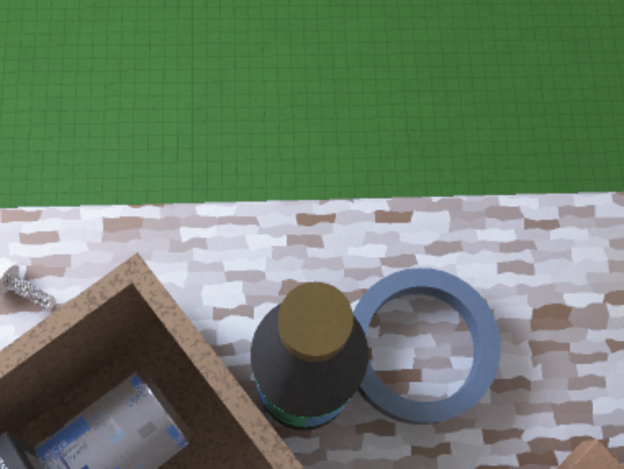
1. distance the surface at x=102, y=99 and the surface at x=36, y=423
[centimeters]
~86.9cm
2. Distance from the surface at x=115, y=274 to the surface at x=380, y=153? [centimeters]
~90.3cm
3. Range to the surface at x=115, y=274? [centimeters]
~44.6cm
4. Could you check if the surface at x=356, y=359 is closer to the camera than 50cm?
Yes
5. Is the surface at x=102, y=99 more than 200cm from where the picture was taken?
No
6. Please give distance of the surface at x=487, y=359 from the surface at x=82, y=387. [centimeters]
~26.4cm
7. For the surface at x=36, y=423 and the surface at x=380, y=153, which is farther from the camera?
The surface at x=380, y=153
